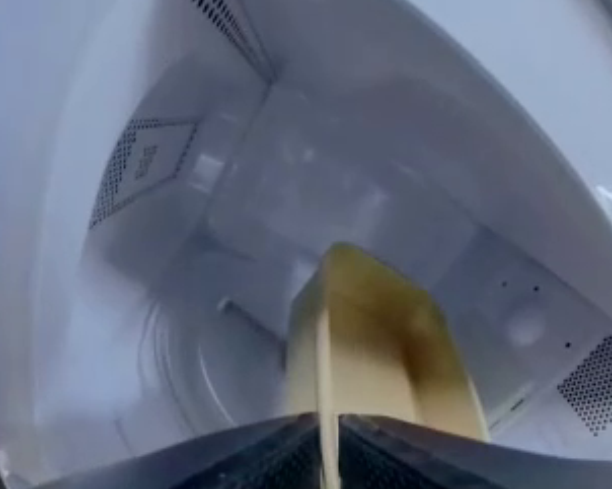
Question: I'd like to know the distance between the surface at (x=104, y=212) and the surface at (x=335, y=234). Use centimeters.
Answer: 23.9 centimetres.

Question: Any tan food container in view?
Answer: Yes.

